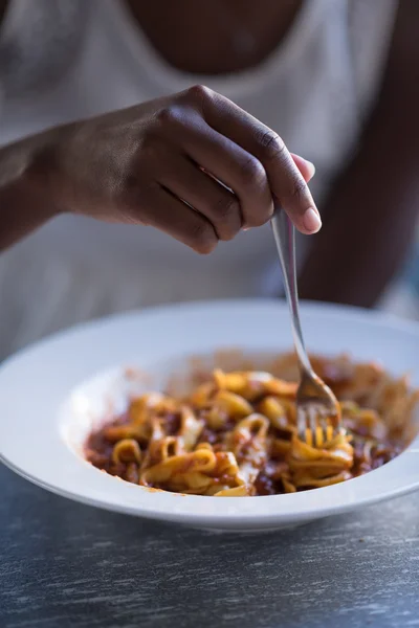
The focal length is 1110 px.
Input: Say how far the spot at pixel (21, 225) is from the silver fork at (311, 385).
Output: around 7.8in
Input: How far is the spot at pixel (260, 143) from the spot at pixel (94, 404)?
Output: around 9.1in
Input: What's the depth of the silver fork in this frame?
Output: around 25.2in
Input: Which is the closer of the two, the spot at pixel (94, 404) or the spot at pixel (260, 143)?
Output: the spot at pixel (260, 143)
